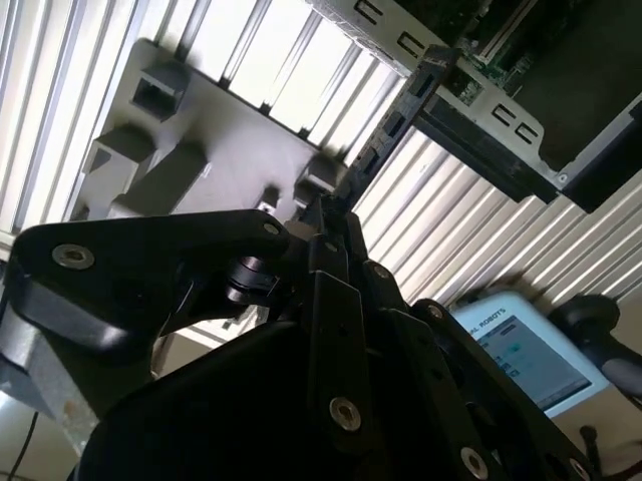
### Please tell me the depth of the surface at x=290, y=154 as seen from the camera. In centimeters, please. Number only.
35.8

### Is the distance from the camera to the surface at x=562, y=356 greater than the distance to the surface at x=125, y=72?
yes

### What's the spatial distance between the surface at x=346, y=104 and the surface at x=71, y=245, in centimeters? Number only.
30.0

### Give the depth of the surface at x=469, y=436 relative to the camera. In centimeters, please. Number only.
6.8

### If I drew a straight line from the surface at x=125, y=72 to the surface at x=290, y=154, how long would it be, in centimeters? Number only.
15.0

